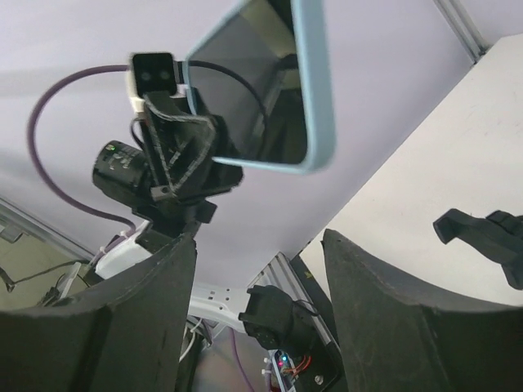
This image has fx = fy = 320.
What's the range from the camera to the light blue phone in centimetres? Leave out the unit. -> 15.3
